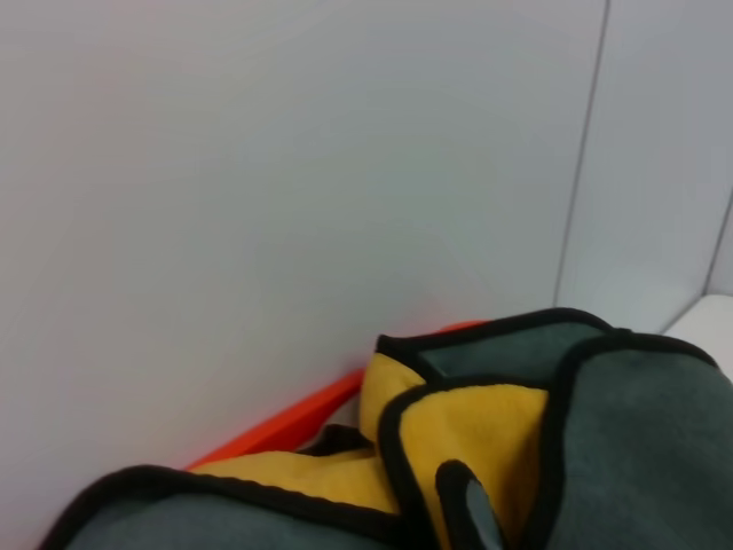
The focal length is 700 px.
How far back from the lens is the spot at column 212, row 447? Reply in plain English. The camera is 26.9 cm from the spot at column 212, row 447.
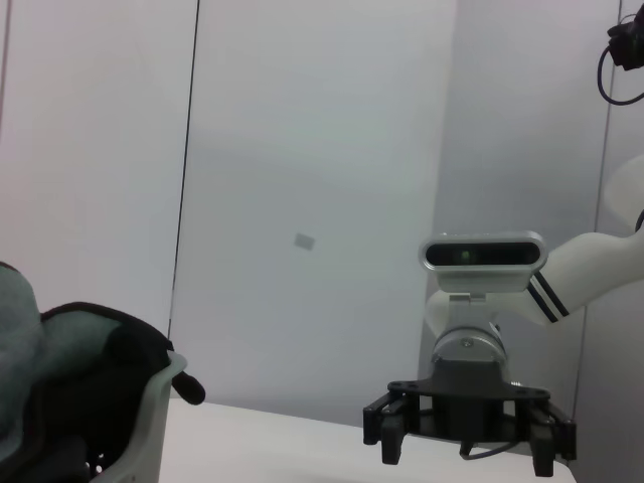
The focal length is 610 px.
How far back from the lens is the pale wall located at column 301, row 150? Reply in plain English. The camera is 91.4 cm from the pale wall located at column 301, row 150.
